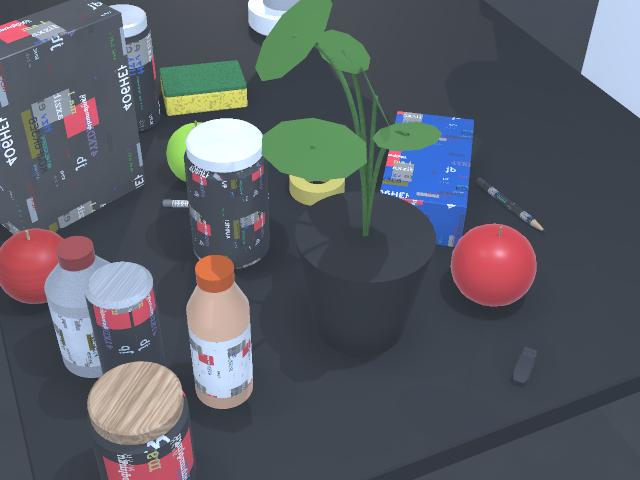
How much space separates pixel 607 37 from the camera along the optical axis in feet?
7.989

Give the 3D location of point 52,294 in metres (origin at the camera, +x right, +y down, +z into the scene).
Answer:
(-0.223, 0.045, 0.707)

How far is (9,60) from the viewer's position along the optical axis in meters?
0.772

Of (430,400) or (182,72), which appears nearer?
(430,400)

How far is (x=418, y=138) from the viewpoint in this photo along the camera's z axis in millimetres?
627

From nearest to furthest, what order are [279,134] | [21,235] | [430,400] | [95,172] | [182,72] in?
[279,134], [430,400], [21,235], [95,172], [182,72]

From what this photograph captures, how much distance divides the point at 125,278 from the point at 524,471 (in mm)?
1080

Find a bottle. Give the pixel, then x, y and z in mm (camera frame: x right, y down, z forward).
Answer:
(220, 335), at (-79, 76, 675)

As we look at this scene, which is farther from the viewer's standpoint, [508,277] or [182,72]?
[182,72]

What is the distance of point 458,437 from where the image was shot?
718 millimetres

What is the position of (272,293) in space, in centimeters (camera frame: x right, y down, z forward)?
(-4.7, 5.3, 84.5)

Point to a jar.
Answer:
(141, 424)

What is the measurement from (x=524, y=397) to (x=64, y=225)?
509 millimetres

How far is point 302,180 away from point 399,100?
243mm

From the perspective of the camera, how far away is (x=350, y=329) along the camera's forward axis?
753mm

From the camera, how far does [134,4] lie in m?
1.331

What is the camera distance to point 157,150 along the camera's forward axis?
103.0cm

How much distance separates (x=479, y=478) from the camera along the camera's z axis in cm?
151.4

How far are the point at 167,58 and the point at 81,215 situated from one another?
1.189ft
